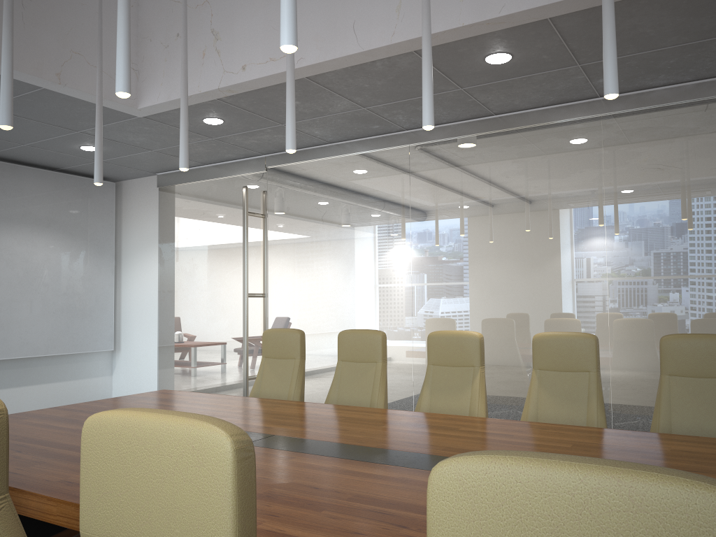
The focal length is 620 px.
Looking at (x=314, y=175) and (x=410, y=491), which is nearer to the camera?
(x=410, y=491)

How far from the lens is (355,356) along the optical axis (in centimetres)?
499

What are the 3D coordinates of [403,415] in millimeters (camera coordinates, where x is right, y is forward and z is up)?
(289, 3970, -942)

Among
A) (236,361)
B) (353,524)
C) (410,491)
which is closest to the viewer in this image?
(353,524)

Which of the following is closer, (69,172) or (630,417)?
(630,417)

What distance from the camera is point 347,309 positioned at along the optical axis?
7.15 m

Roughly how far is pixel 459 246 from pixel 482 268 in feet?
1.15

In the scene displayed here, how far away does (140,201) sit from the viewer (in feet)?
29.9

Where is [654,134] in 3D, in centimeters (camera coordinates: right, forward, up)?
(265, 556, 120)

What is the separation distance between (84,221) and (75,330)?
1530 millimetres

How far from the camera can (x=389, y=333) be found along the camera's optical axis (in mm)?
6855

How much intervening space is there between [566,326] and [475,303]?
932 millimetres

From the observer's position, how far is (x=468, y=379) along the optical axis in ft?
14.7

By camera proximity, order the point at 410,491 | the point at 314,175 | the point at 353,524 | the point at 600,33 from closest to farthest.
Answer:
the point at 353,524 → the point at 410,491 → the point at 600,33 → the point at 314,175

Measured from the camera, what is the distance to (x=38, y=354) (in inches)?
318

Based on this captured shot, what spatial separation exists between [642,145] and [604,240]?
0.92 m

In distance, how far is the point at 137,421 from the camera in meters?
1.23

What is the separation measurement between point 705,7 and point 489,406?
3.91 metres

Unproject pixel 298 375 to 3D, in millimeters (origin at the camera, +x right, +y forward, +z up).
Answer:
(-500, 5250, -909)

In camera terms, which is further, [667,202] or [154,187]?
[154,187]

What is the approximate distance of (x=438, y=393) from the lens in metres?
4.55

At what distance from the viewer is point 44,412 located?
4.24 m

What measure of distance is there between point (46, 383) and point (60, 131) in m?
3.61
